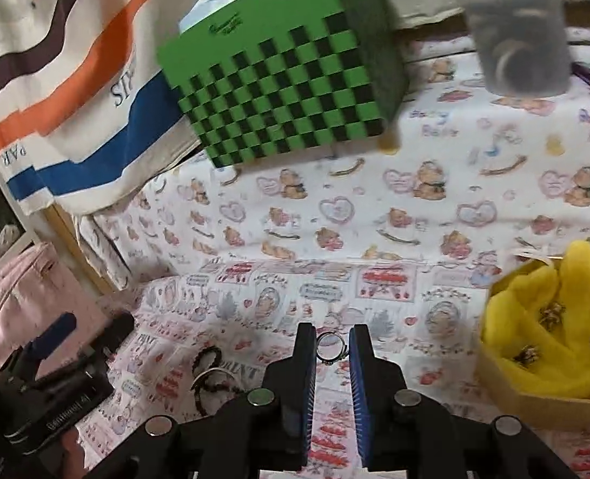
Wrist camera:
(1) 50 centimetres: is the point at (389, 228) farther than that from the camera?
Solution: no
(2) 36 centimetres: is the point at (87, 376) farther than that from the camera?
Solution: no
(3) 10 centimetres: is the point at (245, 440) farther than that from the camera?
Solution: no
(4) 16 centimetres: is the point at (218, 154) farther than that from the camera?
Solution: yes
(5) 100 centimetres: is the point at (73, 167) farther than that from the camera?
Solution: no
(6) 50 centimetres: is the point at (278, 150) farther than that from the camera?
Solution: no
